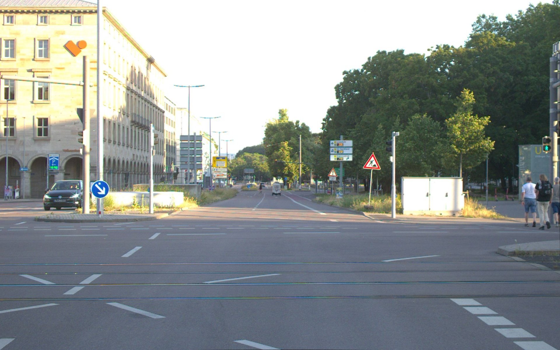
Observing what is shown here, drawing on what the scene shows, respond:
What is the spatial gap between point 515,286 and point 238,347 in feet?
18.5

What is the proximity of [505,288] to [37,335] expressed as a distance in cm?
645

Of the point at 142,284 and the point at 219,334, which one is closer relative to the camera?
the point at 219,334

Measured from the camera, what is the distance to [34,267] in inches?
616

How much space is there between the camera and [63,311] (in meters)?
10.5

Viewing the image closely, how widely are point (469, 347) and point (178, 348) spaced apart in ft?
7.98

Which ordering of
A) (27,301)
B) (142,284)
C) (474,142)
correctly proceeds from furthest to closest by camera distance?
(474,142) > (142,284) > (27,301)

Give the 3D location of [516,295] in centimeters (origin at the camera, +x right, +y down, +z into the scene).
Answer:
(285, 146, 1191)

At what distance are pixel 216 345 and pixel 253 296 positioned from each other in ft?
11.0

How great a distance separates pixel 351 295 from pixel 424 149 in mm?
47238

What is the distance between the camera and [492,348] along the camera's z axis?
837 centimetres

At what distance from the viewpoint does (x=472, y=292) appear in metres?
12.3

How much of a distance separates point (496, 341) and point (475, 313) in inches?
68.9

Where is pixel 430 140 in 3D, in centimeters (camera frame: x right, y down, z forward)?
(890, -181, 5842)

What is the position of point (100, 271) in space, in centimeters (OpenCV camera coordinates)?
(-266, 149, 1499)

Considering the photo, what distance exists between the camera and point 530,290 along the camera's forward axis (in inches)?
492

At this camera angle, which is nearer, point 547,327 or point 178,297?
point 547,327

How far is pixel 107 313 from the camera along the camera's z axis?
10318mm

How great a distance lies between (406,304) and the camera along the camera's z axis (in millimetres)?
11195

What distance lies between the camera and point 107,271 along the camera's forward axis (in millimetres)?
15030

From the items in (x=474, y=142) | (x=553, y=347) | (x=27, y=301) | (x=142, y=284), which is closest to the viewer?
(x=553, y=347)

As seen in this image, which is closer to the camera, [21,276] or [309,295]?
[309,295]

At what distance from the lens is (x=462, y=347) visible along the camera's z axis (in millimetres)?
8304
